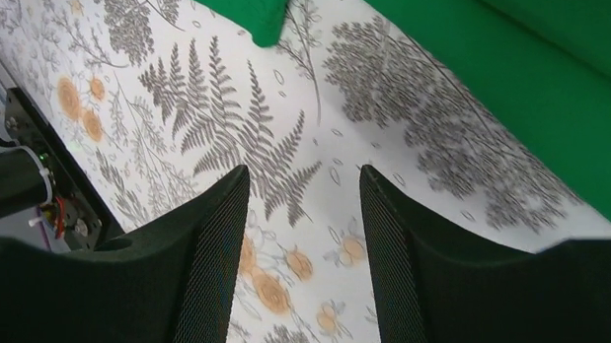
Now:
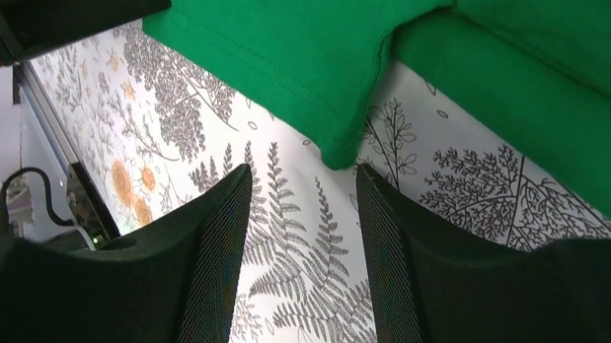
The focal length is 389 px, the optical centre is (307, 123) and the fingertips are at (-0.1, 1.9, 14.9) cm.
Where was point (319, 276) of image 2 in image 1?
[250, 143]
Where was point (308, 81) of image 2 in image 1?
out of view
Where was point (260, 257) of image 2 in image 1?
[202, 139]
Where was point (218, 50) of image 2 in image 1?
out of view
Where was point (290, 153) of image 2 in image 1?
[228, 42]
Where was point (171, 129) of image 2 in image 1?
[120, 38]
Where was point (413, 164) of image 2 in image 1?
[319, 38]
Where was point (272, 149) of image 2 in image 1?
[213, 42]
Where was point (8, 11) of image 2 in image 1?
out of view
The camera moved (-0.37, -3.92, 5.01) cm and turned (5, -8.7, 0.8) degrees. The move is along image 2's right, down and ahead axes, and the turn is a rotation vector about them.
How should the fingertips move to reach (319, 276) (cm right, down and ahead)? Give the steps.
Same point in image 1: (250, 143)
Lens distortion: small
Corrected for the turn = (250, 143) rotated by (-5, 8.7, -0.8) degrees = (310, 177)
Disparity in y = 177 - 276 = -99 px
Pixels from centre = 177 - 123 = 54 px
Depth = (focal length * move down - pixels from centre * move ahead) / disparity = (389 * (-3.92) - 54 * 5.01) / (-99) = (-1524.88 - 270.54) / (-99) = -1795.42 / (-99) = 18.1 cm
Right of the camera = (x - centre x) * depth / focal length = (319 - 307) * 18.1 / 389 = 0.6 cm
Down from the camera = (y - centre y) * depth / focal length = (276 - 123) * 18.1 / 389 = 7.1 cm
From the fingertips = (right, down, depth) - fingertips = (0.6, 7.1, 18.1) - (-0.1, 1.9, 14.9) = (0.7, 5.2, 3.2) cm
Between the fingers? no
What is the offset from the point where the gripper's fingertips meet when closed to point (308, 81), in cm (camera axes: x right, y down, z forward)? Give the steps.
Same point in image 1: out of view, so can't triangulate
Estimated depth: about 15.8 cm
Right of the camera = (x - centre x) * depth / focal length = (308 - 307) * 15.8 / 389 = 0.0 cm
Down from the camera = (y - centre y) * depth / focal length = (81 - 123) * 15.8 / 389 = -1.7 cm
From the fingertips = (right, down, depth) - fingertips = (0.0, -1.7, 15.8) - (-0.1, 1.9, 14.9) = (0.1, -3.6, 0.9) cm
Between the fingers? no
